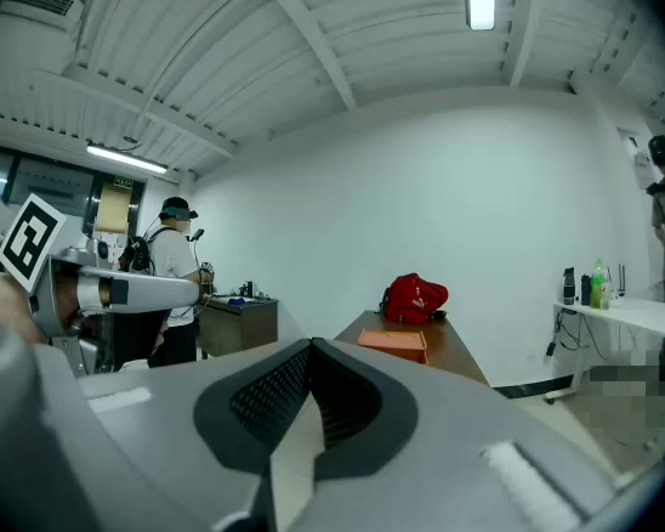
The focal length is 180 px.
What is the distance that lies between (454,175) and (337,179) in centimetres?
96.2

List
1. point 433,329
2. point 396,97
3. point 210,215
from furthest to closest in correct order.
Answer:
point 210,215
point 396,97
point 433,329

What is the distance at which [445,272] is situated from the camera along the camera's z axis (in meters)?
1.222

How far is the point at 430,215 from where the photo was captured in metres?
1.265

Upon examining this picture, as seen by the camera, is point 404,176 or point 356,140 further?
point 356,140

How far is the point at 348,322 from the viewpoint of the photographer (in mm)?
1493

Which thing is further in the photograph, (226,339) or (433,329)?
(226,339)

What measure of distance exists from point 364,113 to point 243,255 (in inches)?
78.66

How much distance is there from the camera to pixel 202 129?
63.22 inches

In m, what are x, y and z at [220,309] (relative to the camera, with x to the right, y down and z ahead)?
(-1.013, 0.407, 1.479)

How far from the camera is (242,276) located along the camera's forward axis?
1976 mm

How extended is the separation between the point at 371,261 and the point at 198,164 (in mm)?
3207

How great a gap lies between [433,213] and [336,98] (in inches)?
60.40

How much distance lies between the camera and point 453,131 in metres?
1.158

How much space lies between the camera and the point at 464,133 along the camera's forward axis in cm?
112.4

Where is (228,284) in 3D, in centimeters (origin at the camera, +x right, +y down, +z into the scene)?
(-128.3, 24.8, 207.0)

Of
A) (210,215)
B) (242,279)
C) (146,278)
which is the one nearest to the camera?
(146,278)

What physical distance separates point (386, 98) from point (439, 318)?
195.8cm

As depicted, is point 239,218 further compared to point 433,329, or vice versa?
point 239,218

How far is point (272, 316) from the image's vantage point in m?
1.691

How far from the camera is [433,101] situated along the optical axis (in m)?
1.194

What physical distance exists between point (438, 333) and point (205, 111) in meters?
2.935

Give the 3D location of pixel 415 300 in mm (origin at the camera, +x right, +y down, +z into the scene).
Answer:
(500, 210, 1063)
